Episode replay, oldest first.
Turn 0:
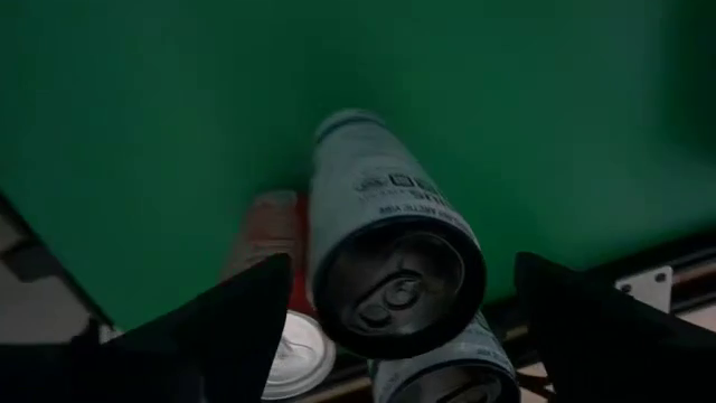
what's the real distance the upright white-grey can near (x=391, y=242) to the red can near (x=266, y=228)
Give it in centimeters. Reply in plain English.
Going straight from the upright white-grey can near (x=391, y=242) to the red can near (x=266, y=228) covers 11.3 cm.
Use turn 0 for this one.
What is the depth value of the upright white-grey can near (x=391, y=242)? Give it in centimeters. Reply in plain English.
As far as I can tell, the upright white-grey can near (x=391, y=242) is 10.2 cm from the camera.
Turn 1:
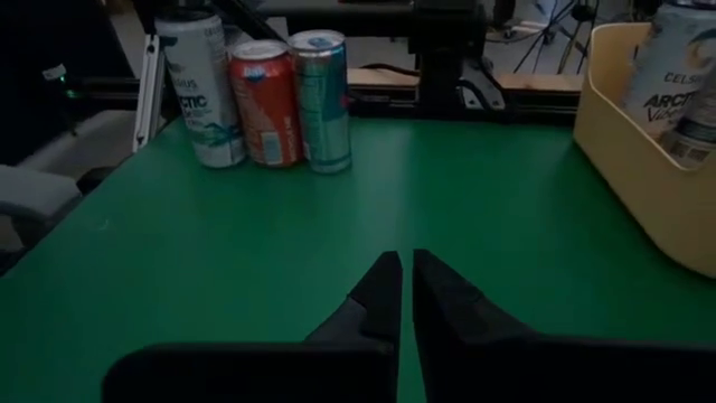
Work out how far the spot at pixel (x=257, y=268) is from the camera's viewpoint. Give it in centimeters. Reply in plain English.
The camera's distance to the spot at pixel (x=257, y=268) comes out to 29.8 cm.
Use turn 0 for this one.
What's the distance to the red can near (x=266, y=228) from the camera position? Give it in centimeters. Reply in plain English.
The photo places the red can near (x=266, y=228) at a depth of 19.8 cm.
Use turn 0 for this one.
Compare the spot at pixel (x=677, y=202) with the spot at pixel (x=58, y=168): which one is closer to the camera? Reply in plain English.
Comparing the spot at pixel (x=677, y=202) and the spot at pixel (x=58, y=168), the smaller distance from the camera belongs to the spot at pixel (x=58, y=168).
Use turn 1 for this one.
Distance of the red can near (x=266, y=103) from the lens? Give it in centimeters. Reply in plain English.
The camera's distance to the red can near (x=266, y=103) comes out to 35.4 cm.
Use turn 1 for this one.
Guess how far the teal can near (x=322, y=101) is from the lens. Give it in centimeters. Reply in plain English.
The camera's distance to the teal can near (x=322, y=101) comes out to 34.1 cm.
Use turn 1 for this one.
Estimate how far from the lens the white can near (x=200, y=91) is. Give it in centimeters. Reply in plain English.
The white can near (x=200, y=91) sits 34.3 cm from the camera.
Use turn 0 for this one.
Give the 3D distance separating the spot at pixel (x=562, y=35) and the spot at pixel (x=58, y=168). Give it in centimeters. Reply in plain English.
distance from the spot at pixel (x=562, y=35) to the spot at pixel (x=58, y=168) is roughly 33.1 cm
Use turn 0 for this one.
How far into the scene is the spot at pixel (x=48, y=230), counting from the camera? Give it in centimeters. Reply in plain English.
From the lens, the spot at pixel (x=48, y=230) is about 24.1 cm away.
